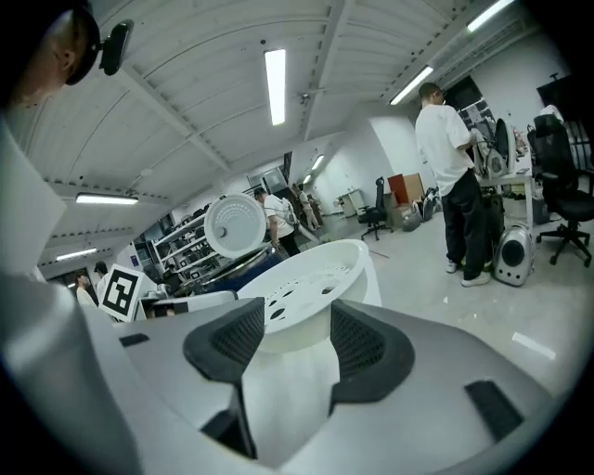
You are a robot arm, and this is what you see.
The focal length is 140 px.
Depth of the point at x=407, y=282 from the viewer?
3.8 feet
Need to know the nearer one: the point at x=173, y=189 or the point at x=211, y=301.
The point at x=211, y=301
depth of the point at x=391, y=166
7.9 feet
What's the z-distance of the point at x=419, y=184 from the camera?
7.7 feet
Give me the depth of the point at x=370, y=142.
8.5 feet
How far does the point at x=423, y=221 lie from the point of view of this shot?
6.7 feet
